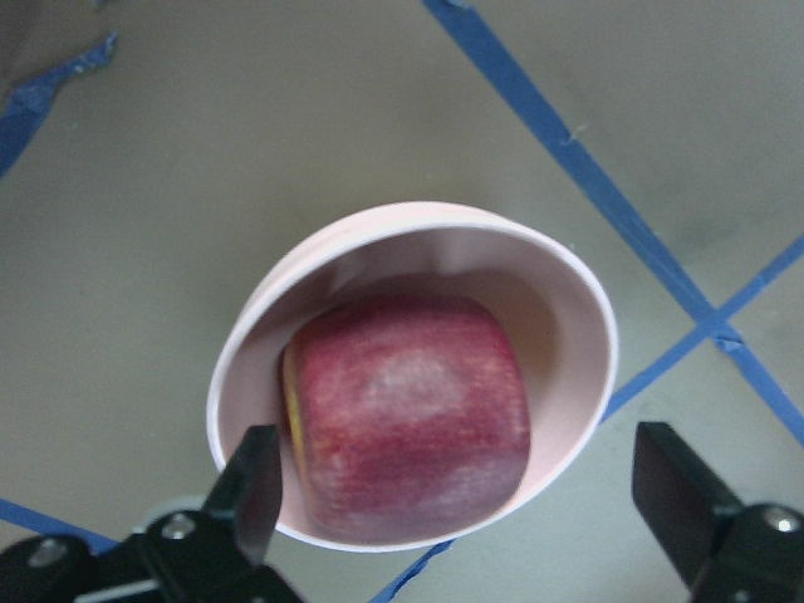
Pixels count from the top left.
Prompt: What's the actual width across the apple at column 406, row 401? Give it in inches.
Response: Close to 2.7 inches.

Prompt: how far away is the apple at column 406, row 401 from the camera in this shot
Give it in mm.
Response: It's about 160 millimetres away.

